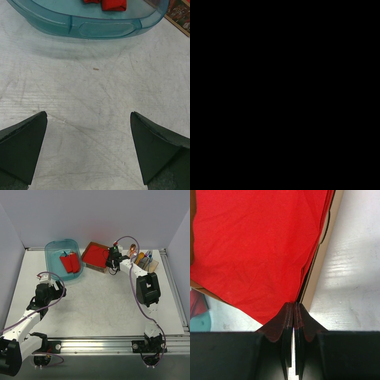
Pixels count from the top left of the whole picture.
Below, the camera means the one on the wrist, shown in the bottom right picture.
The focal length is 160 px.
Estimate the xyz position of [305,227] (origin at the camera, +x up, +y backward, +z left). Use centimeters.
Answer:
(6.2, -16.6, -2.2)

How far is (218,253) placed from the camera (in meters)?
0.223

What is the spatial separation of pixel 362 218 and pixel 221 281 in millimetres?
193

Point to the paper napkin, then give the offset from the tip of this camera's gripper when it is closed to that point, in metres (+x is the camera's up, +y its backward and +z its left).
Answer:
(255,249), offset (0.064, -0.051, 0.043)

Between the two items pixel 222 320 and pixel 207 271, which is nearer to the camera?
pixel 207 271

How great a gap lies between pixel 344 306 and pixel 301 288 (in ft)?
0.249

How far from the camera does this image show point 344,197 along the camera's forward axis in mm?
181

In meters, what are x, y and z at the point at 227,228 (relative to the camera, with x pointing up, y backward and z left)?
(0.077, -0.216, 0.079)

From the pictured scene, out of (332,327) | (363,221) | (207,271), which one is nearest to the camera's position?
(363,221)

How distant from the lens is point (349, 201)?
0.589ft

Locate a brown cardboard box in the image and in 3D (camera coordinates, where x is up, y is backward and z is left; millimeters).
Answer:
(321, 264), at (25, -191, -45)

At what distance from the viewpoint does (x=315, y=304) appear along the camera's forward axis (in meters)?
0.211

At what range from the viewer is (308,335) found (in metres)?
0.071

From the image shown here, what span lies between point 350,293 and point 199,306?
249mm

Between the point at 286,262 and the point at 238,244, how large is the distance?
78 millimetres

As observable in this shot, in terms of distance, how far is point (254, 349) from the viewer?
3.1 cm

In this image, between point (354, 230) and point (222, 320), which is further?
point (222, 320)

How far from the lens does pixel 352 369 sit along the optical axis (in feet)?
0.092

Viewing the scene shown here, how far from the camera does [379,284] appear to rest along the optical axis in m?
0.176
